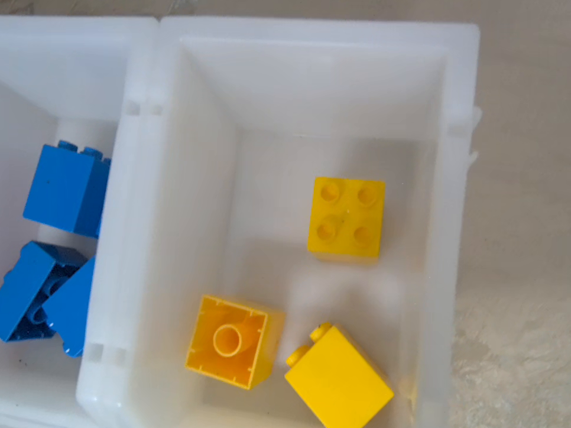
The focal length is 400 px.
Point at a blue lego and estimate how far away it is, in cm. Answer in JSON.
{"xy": [69, 182], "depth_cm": 20.8}
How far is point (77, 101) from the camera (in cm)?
21.9
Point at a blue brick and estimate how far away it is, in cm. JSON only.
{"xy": [65, 310], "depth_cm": 20.1}
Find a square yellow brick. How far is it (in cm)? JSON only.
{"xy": [333, 376], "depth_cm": 17.7}
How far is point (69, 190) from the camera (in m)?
0.207
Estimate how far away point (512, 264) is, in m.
0.202
